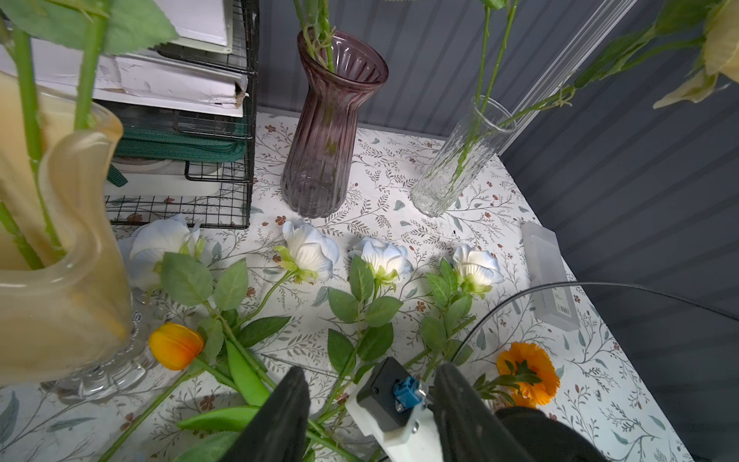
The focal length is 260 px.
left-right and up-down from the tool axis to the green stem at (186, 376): 18.2cm left / 14.8cm down
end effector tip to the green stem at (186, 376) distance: 25.6cm
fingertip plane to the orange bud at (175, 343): 10.7cm
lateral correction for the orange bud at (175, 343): left
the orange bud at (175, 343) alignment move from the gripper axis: 18.0cm left / 10.8cm down
